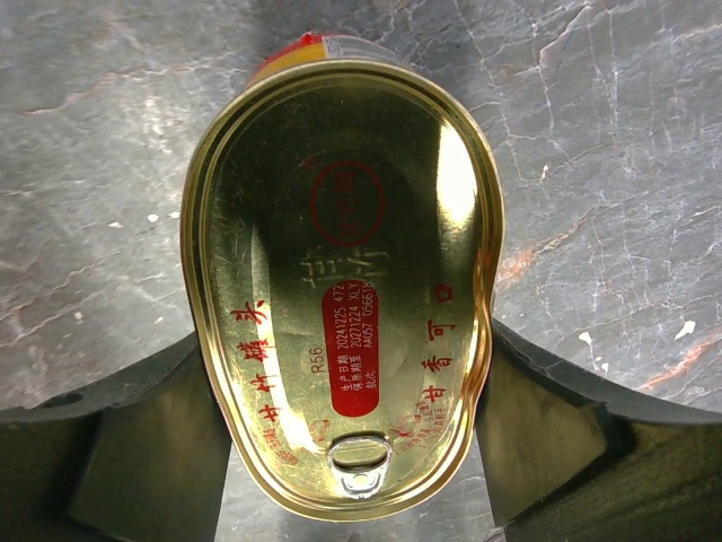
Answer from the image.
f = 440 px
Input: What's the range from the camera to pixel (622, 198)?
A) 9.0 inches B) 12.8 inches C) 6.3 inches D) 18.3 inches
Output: C
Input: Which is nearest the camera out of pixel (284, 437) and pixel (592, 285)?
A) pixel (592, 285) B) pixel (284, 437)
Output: B
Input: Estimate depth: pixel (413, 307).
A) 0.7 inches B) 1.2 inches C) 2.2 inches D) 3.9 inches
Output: D
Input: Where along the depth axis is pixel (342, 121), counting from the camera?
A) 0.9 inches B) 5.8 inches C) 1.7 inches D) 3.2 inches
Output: D
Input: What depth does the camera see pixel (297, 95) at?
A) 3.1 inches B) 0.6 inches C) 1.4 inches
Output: A
